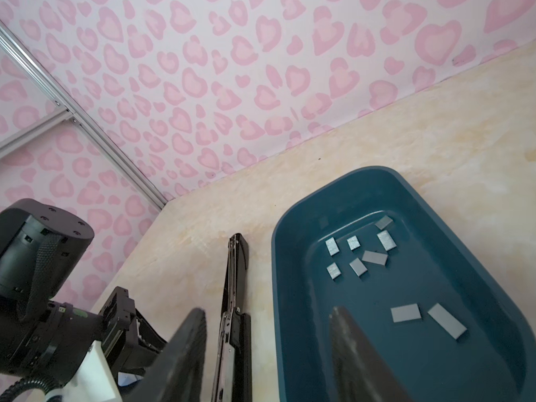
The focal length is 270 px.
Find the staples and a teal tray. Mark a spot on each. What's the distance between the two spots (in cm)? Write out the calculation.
Staples: at (375, 259), depth ≈ 29.7 cm
Teal tray: at (485, 281), depth ≈ 17.0 cm
Difference across the image ≈ 3.2 cm
Depth difference = 29.7 − 17.0 = 12.7 cm
Total distance = √(difference across the image² + depth difference²) = √(3.2² + 12.7²) = 13.1 cm
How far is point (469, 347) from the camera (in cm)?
20.1
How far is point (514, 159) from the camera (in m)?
0.297
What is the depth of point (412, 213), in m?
0.282
